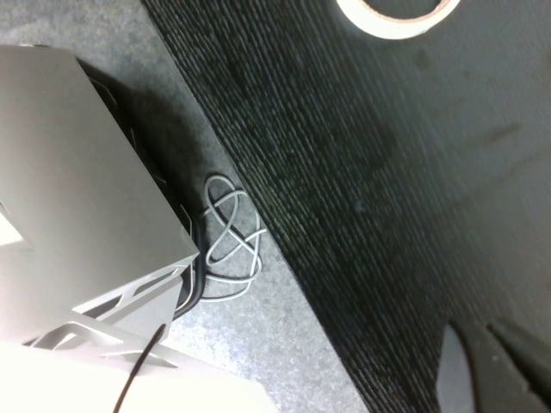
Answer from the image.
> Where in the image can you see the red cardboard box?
I don't see any red cardboard box in this image.
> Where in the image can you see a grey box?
(78,198)
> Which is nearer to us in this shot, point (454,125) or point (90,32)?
Point (454,125).
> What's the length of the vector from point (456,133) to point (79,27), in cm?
114.8 cm.
